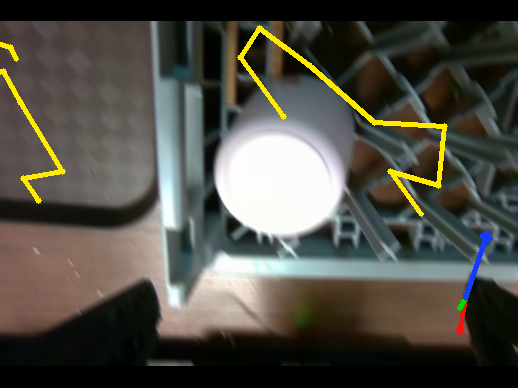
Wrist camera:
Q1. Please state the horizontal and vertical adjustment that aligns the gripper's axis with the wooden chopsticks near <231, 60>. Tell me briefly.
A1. Roughly 44 mm left and 66 mm up.

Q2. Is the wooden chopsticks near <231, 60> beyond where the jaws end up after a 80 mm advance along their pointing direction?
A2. Yep.

